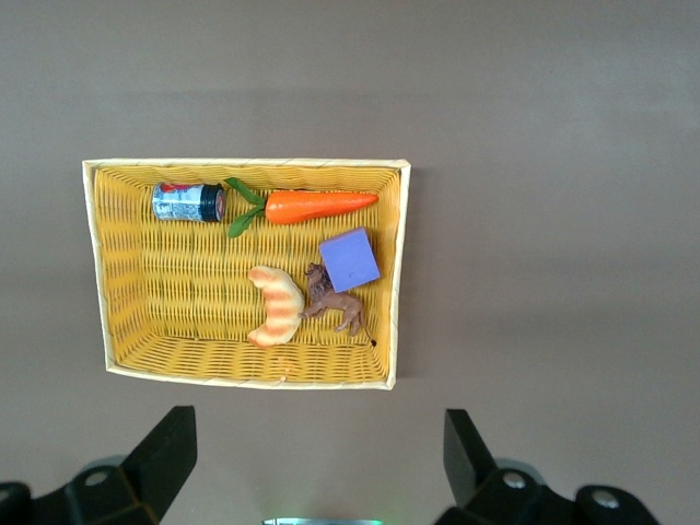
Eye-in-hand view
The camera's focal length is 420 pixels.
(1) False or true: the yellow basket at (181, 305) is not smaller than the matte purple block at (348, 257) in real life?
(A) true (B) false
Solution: A
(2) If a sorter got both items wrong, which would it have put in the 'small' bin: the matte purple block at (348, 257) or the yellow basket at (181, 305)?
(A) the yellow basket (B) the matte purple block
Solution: A
